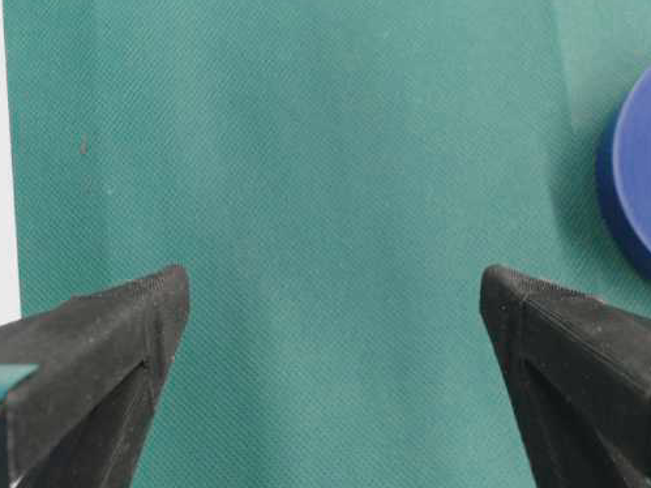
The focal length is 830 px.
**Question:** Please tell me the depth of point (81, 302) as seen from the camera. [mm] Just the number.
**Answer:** 135

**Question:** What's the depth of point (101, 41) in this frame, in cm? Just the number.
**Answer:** 25.4

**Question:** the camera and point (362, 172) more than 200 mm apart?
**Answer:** Yes.

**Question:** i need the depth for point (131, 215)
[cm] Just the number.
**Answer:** 24.4

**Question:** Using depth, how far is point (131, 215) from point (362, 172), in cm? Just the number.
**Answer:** 6.9

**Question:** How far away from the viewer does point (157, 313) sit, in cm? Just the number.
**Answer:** 14.7

